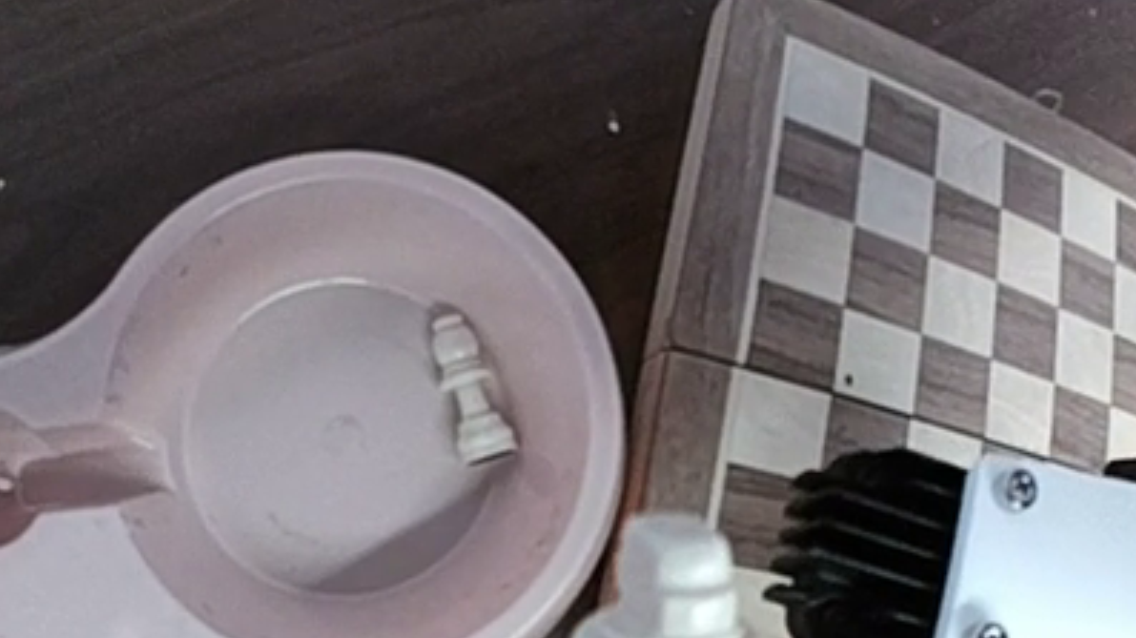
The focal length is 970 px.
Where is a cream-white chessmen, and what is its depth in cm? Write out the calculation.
Location: (482, 436)
Endpoints: (451, 312), (491, 459)
Span in pixels = sqrt((491 - 451)^2 + (459 - 312)^2) = 152 px
True span: about 4.3 cm
Depth = focal length * true span / span in pixels = 970 * 4.3 / 152 = 27.4 cm
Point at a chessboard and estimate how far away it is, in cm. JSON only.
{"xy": [919, 264], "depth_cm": 31.4}
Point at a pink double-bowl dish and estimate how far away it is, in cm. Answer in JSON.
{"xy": [196, 510], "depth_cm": 24.5}
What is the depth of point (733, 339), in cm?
28.8
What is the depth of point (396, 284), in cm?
26.7
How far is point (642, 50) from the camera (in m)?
0.316
